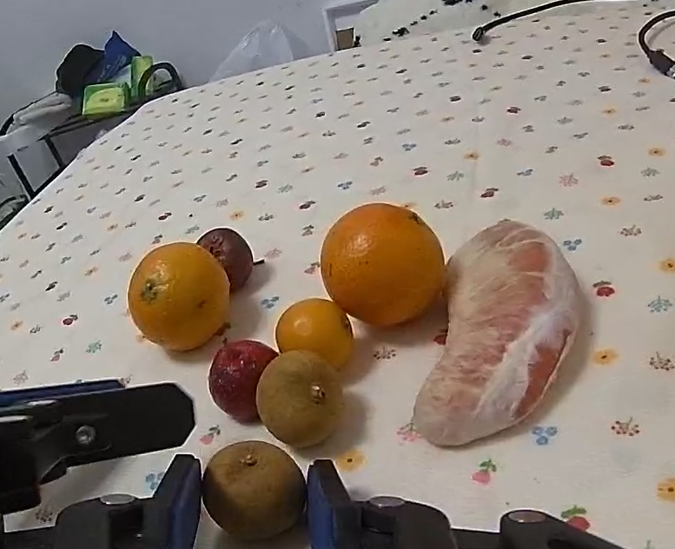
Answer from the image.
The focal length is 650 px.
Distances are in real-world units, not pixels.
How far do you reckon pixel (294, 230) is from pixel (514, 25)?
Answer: 28.4 cm
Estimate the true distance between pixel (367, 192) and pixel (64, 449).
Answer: 20.5 cm
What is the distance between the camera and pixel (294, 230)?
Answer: 29.5 cm
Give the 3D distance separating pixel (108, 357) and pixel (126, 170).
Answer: 21.8 cm
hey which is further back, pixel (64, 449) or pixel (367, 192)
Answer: pixel (367, 192)
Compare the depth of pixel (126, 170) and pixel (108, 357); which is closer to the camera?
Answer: pixel (108, 357)
